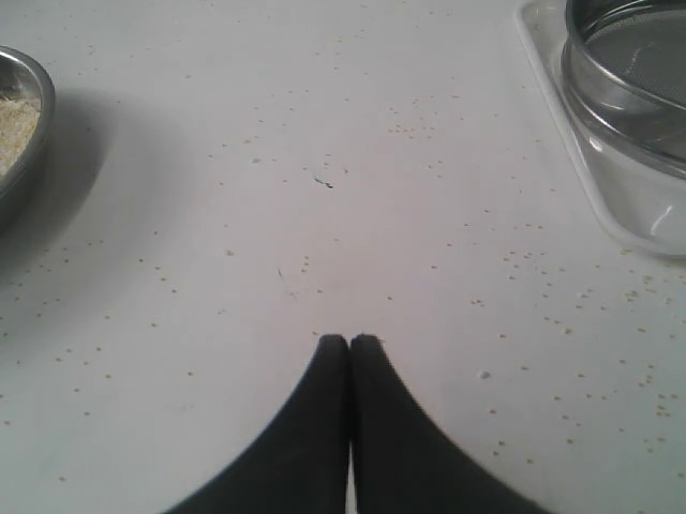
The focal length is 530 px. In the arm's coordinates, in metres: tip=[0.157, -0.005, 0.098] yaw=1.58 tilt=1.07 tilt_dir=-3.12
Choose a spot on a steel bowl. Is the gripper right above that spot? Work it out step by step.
Steel bowl: at (25, 79)
Where the gripper would land: (352, 508)
Offset right in the image ≈ -0.221 m
Offset up in the image ≈ 0.264 m
Image right, in the arm's axes = (cos(yaw), sin(yaw)) = (cos(1.58), sin(1.58)) = (-0.009, 1.000)
Image up, in the arm's axes = (-sin(yaw), cos(yaw)) = (-1.000, -0.009)
Move = offset right × image right + offset up × image up = -0.221 × (-0.009, 1.000) + 0.264 × (-1.000, -0.009) = (-0.262, -0.223) m
Goal = tip + move = (0.157, -0.005) + (-0.262, -0.223) = (-0.105, -0.228) m
Length of the move = √((-0.262)² + (-0.223)²) = 0.344 m
Lined up (within 0.02 m)? 0.344 ≥ 0.02, so no
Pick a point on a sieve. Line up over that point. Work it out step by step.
Sieve: at (625, 47)
Where the gripper would land: (352, 508)
Offset right in the image ≈ 0.202 m
Offset up in the image ≈ 0.301 m
Image right, in the arm's axes = (cos(yaw), sin(yaw)) = (cos(1.58), sin(1.58)) = (-0.009, 1.000)
Image up, in the arm's axes = (-sin(yaw), cos(yaw)) = (-1.000, -0.009)
Move = offset right × image right + offset up × image up = 0.202 × (-0.009, 1.000) + 0.301 × (-1.000, -0.009) = (-0.303, 0.199) m
Goal = tip + move = (0.157, -0.005) + (-0.303, 0.199) = (-0.146, 0.194) m
Length of the move = √((-0.303)² + 0.199²) = 0.363 m
Lined up to begin with (within 0.02 m)? 0.363 ≥ 0.02, so no
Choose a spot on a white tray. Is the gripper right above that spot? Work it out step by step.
White tray: at (637, 200)
Where the gripper would land: (352, 508)
Offset right in the image ≈ 0.161 m
Offset up in the image ≈ 0.156 m
Image right, in the arm's axes = (cos(yaw), sin(yaw)) = (cos(1.58), sin(1.58)) = (-0.009, 1.000)
Image up, in the arm's axes = (-sin(yaw), cos(yaw)) = (-1.000, -0.009)
Move = offset right × image right + offset up × image up = 0.161 × (-0.009, 1.000) + 0.156 × (-1.000, -0.009) = (-0.157, 0.160) m
Goal = tip + move = (0.157, -0.005) + (-0.157, 0.160) = (0.000, 0.155) m
Length of the move = √((-0.157)² + 0.160²) = 0.224 m
Lined up (within 0.02 m)? 0.224 ≥ 0.02, so no
